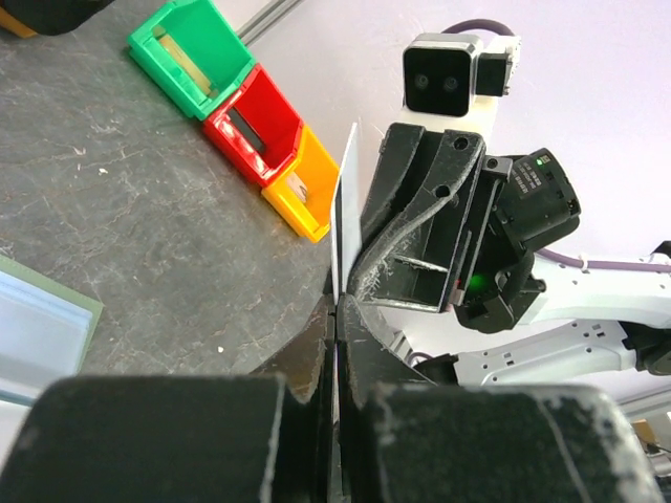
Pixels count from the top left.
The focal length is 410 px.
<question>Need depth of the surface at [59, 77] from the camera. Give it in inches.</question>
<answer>Depth: 15.4 inches.</answer>
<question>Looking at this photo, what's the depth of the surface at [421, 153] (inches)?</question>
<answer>Roughly 9.2 inches.</answer>
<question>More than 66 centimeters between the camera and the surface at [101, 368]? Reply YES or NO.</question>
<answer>NO</answer>
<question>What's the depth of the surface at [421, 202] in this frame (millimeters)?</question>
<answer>It's roughly 207 millimeters from the lens.</answer>
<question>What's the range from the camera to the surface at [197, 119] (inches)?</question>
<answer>Close to 22.4 inches.</answer>
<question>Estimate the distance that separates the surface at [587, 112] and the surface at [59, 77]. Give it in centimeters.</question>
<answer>Somewhere around 77.5 centimeters.</answer>
